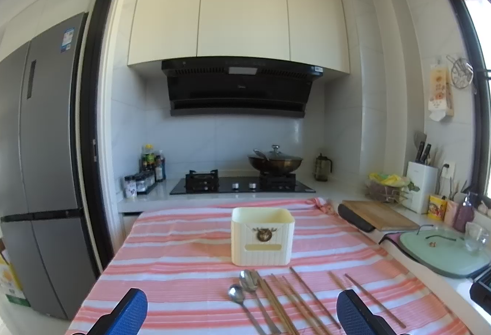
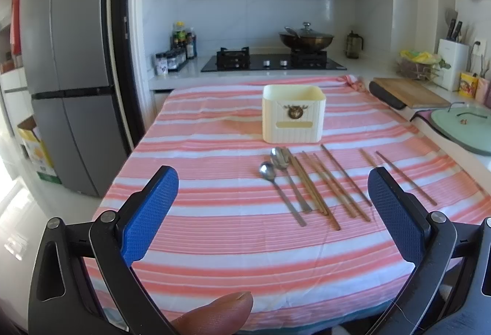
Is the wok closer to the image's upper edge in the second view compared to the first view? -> Yes
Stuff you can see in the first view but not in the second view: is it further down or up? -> Up
